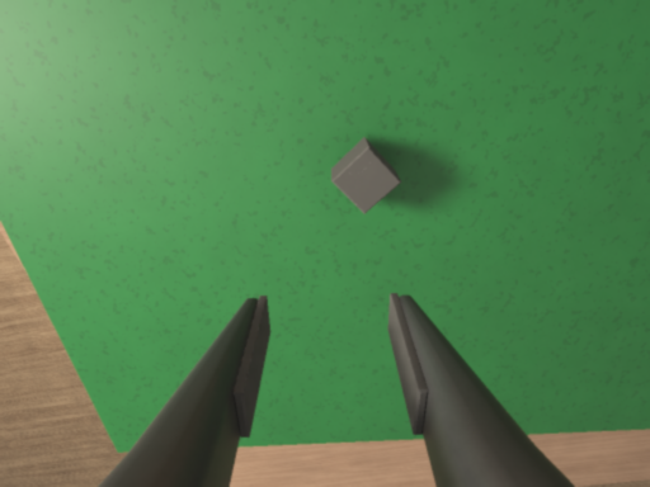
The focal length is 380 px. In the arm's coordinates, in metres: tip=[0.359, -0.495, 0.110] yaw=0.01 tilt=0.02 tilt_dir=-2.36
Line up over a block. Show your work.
Block: at (364, 175)
Where the gripper would land: (329, 172)
Error right in the picture ~ 0.020 m
Error up in the picture ~ 0.006 m
Picture right, in the arm's axes = (cos(yaw), sin(yaw)) = (cos(0.01), sin(0.01)) = (1.000, 0.010)
Picture up, in the arm's axes = (-sin(yaw), cos(yaw)) = (-0.010, 1.000)
Move = error right * picture right + error up * picture up = 0.020 * (1.000, 0.010) + 0.006 * (-0.010, 1.000) = (0.020, 0.006) m
Target = tip + move = (0.359, -0.495) + (0.020, 0.006) = (0.379, -0.489) m
Distance to move = sqrt(0.020**2 + 0.006**2) = 0.021 m
Already lined up (within 0.02 m)? 0.021 >= 0.02, so no
